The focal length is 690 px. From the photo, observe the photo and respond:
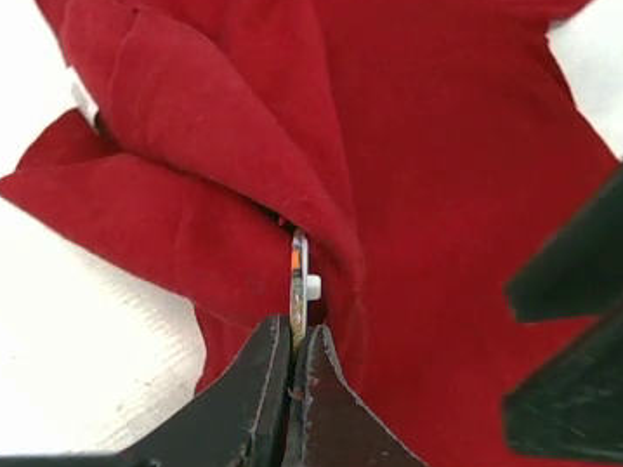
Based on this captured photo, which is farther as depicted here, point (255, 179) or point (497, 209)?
point (497, 209)

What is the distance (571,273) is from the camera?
0.214 m

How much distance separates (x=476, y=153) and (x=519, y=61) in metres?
0.067

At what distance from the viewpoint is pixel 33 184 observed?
311mm

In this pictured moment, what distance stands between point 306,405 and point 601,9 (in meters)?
0.418

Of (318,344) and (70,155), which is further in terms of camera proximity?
(70,155)

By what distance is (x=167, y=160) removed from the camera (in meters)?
0.288

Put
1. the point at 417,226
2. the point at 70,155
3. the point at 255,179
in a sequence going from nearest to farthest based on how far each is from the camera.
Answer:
the point at 255,179
the point at 70,155
the point at 417,226

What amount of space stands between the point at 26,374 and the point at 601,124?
0.351 metres

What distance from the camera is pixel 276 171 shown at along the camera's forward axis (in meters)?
0.264

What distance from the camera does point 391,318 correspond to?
361 millimetres

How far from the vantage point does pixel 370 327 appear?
0.358m

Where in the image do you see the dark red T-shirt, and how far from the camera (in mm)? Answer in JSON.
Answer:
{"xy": [373, 47], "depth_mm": 390}

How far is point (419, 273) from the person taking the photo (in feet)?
1.213

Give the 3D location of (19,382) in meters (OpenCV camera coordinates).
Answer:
(-0.137, 0.070, 0.318)

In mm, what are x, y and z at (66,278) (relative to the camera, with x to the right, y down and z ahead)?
(-119, 22, 332)

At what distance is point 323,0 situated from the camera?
1.266 feet

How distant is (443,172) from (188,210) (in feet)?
0.543
